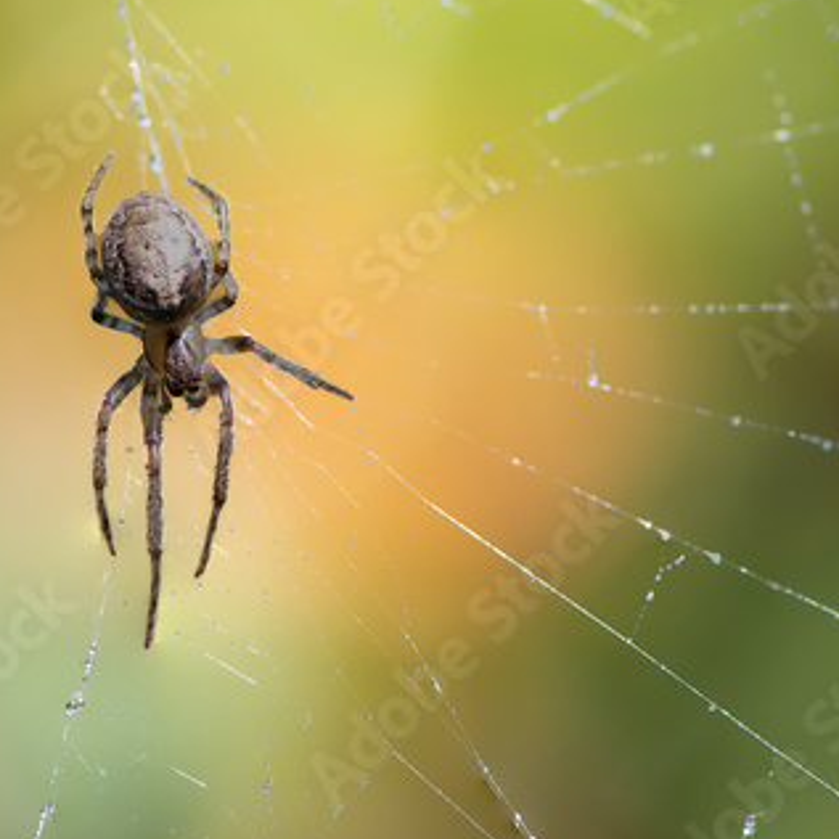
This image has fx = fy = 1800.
I'd like the distance from the camera to the spider. (Unit: meters) No need to be exact.
Answer: 0.09
I'd like the distance from the camera to pixel 477,123. (Unit: meters) No need to be exact.
Answer: 0.09
I'd like the distance from the camera to pixel 464,604. (Unit: meters) No need to be exact.
Answer: 0.09
I'd like the distance from the camera to pixel 197,3. (Unit: meters) No need to be exact.
Answer: 0.09
I'd like the distance from the camera to pixel 816,321. (Unit: meters) No need to be exact.
Answer: 0.08
